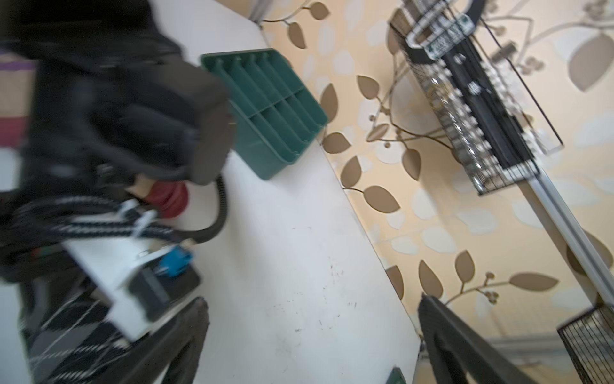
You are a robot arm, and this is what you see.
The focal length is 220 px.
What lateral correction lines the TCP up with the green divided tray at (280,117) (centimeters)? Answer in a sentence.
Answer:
Relative to the jaws, the side-to-side position of the green divided tray at (280,117) is 7.1 centimeters left.
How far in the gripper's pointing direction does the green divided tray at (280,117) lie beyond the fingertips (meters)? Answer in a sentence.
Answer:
Depth-wise, along the approach, the green divided tray at (280,117) lies in front of the fingers by 0.441 meters.
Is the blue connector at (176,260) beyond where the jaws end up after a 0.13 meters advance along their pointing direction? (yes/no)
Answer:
no
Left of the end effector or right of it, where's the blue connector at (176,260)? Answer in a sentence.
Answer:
In this image, the blue connector at (176,260) sits on the gripper's left.
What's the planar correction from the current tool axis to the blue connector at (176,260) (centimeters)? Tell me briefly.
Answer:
Move 9.5 centimeters left and 2.3 centimeters down.
